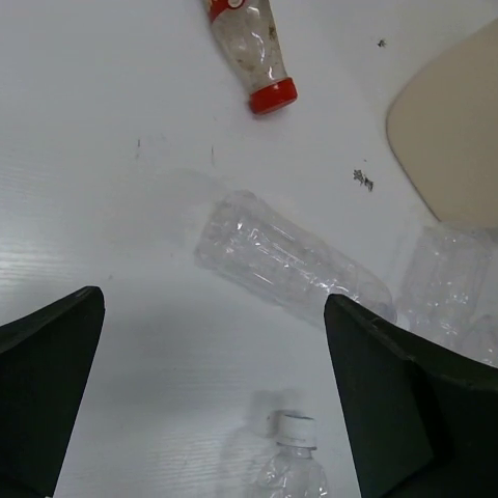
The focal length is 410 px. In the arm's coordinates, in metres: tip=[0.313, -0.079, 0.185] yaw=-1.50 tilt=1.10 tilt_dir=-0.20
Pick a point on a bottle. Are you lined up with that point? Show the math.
Bottle: at (243, 23)
Going straight down, the gripper lands at: (113, 305)
Offset right in the image ≈ 0.081 m
Offset up in the image ≈ 0.226 m
Image right, in the arm's axes = (cos(yaw), sin(yaw)) = (cos(-1.50), sin(-1.50)) = (0.071, -0.997)
Image up, in the arm's axes = (-sin(yaw), cos(yaw)) = (0.997, 0.071)
Move = offset right × image right + offset up × image up = 0.081 × (0.071, -0.997) + 0.226 × (0.997, 0.071) = (0.231, -0.065) m
Target = tip + move = (0.313, -0.079) + (0.231, -0.065) = (0.544, -0.144) m
Distance to move = √(0.231² + (-0.065)²) = 0.240 m
Lined up (within 0.02 m)? 0.240 ≥ 0.02, so no
